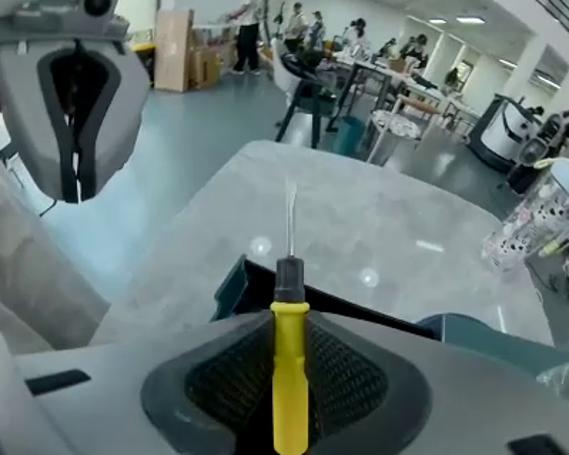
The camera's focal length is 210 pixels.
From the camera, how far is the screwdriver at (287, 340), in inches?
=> 4.4
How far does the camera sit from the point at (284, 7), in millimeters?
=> 2574
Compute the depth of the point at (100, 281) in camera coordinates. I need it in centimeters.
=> 83.5
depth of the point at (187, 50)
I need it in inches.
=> 70.9
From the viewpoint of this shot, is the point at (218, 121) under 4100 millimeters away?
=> yes
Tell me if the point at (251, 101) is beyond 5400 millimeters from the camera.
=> no
